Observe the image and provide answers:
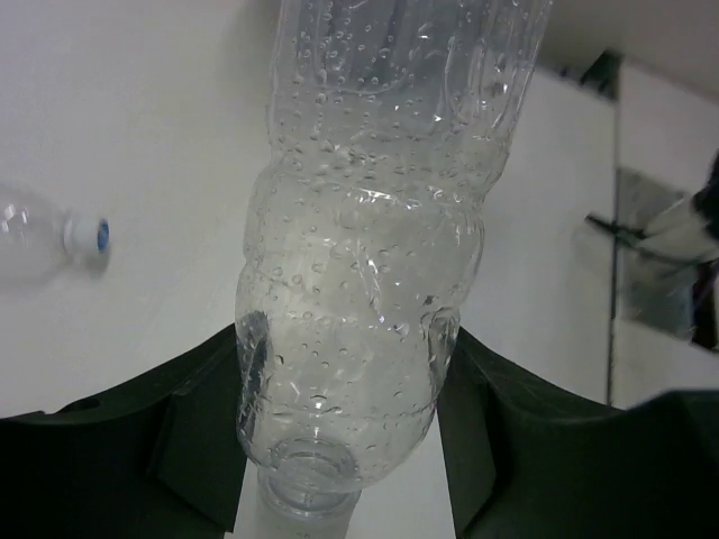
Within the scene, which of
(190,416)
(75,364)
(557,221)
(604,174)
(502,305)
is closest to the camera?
(190,416)

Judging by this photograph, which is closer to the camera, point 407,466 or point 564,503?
point 564,503

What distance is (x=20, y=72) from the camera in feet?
1.30

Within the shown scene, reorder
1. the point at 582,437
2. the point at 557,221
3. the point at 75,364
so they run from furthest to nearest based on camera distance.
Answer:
the point at 557,221 → the point at 75,364 → the point at 582,437

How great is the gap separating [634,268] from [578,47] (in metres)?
0.34

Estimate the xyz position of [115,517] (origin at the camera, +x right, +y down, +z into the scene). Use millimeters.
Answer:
(-36, 36, 64)

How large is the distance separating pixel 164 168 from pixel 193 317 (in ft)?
0.47

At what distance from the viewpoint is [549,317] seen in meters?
0.43

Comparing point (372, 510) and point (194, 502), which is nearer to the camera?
point (194, 502)

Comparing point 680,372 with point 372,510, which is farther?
point 680,372

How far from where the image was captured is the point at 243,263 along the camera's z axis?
38.0 cm

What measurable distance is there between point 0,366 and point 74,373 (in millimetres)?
47

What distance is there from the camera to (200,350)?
4.26 inches

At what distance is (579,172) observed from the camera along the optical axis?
1.714 ft

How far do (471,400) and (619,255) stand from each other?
0.48m

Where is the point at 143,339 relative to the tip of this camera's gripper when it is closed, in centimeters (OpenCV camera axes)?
(-16.3, 3.5, 18.8)

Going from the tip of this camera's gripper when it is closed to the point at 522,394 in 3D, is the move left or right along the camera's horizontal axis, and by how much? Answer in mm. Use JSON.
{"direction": "right", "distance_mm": 35}

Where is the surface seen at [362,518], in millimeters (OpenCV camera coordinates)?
(-1, 186, 327)

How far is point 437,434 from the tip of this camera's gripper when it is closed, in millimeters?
256

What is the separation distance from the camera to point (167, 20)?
460 millimetres

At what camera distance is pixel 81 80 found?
0.41 meters

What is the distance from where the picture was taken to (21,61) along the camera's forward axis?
0.40 metres

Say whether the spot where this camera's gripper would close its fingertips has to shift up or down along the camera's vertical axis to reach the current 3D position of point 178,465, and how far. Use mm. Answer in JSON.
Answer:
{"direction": "down", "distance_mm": 17}

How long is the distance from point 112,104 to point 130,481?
0.44m

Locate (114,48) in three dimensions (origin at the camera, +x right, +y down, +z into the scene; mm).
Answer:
(-247, -219, 431)

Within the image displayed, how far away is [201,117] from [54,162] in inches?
5.20

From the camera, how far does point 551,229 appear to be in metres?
0.48
